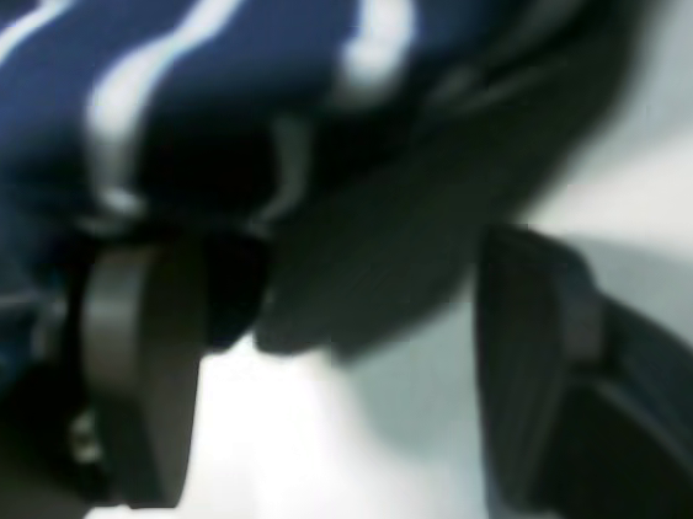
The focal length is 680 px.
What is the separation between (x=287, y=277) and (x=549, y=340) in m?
0.07

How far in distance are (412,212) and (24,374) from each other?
0.08 metres

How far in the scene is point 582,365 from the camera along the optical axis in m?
0.08

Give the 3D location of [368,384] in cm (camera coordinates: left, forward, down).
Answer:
(-0.4, 13.1, 2.5)

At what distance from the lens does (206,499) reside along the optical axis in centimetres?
14.4

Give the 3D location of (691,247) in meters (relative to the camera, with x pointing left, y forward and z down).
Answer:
(-0.056, 0.111, -0.002)

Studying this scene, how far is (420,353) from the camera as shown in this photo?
127 mm

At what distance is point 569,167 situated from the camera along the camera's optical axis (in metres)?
0.12

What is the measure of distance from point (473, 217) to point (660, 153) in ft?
0.10

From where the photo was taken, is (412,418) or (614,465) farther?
(412,418)

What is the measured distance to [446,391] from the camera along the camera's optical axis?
0.12 m

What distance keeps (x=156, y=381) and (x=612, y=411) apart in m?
0.06

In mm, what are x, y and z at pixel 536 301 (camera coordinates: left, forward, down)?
(-24, 86, 6)

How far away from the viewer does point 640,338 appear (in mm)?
81

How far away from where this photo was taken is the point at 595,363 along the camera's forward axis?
0.08 m

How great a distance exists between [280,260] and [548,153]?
0.06m

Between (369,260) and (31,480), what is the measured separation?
0.07 m

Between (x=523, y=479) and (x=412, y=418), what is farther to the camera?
(x=412, y=418)

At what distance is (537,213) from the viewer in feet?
0.40

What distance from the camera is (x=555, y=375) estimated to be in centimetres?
7.9

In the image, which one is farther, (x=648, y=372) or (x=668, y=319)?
(x=668, y=319)
